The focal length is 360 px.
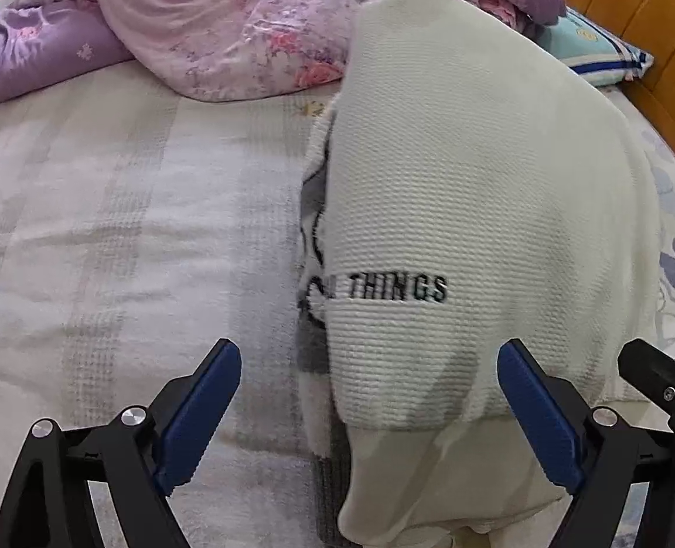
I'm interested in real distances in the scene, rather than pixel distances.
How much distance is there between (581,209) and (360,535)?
0.617 ft

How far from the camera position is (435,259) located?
0.427 feet

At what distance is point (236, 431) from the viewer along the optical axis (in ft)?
0.888

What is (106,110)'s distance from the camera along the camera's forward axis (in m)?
0.446

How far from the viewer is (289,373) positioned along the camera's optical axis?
0.979ft

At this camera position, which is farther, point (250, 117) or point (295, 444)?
point (250, 117)

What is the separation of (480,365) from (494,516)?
0.093 m

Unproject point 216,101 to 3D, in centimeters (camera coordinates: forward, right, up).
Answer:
(46.7, -18.5, 25.0)

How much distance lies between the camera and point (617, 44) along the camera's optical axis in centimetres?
56.2

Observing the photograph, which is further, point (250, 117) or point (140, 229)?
point (250, 117)

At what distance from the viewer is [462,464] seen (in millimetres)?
140

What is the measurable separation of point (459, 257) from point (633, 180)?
0.198m

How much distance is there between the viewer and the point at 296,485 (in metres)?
0.252

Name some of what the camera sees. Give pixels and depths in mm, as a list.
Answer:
- crumpled purple floral quilt (262, 3): 456 mm
- cream knit sweater (474, 219): 132 mm

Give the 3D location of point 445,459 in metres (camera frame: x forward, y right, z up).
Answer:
(0.137, 0.045, -0.082)

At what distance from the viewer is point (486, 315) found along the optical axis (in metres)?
0.130

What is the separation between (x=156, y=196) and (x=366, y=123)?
0.318 m

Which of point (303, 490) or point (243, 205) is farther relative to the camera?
point (243, 205)
